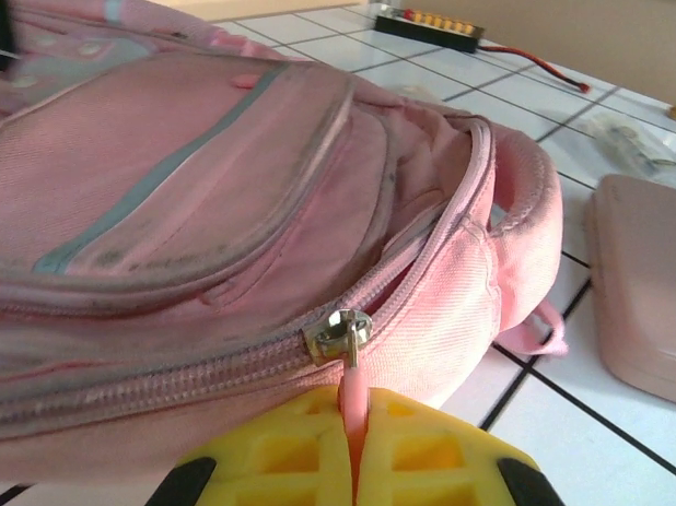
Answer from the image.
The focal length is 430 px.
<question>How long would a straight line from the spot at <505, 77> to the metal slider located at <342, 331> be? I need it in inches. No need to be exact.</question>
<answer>21 inches</answer>
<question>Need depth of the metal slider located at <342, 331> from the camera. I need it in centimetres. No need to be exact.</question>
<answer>8 centimetres</answer>
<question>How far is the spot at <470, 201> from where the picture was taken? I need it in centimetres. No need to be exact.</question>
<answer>14 centimetres</answer>
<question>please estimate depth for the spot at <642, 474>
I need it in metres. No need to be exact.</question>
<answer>0.17 metres</answer>
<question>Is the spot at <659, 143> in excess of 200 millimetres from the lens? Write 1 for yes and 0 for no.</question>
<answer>1</answer>
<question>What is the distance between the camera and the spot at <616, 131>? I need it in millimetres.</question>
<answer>383 millimetres</answer>
